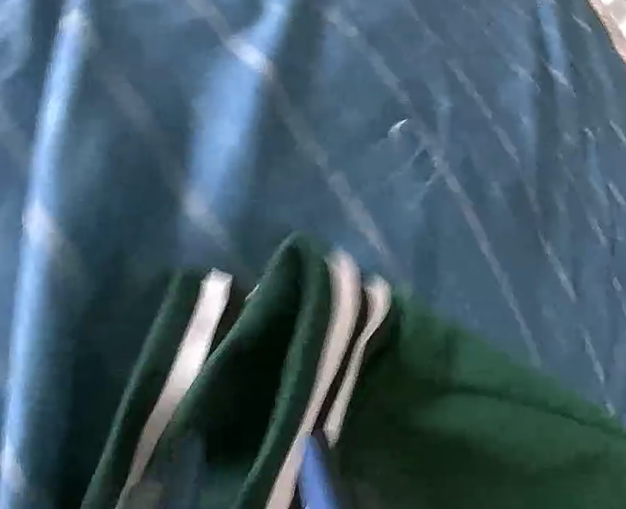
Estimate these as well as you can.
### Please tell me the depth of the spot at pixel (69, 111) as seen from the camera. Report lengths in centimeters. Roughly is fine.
18 cm.

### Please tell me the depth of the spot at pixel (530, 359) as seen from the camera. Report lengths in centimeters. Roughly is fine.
28 cm.

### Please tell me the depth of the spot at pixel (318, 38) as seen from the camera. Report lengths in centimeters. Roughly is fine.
25 cm.

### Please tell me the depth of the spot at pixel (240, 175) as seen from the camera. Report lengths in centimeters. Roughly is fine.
22 cm.

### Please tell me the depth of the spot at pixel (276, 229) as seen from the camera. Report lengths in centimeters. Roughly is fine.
22 cm.

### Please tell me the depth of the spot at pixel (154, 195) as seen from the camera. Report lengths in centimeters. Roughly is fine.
20 cm.

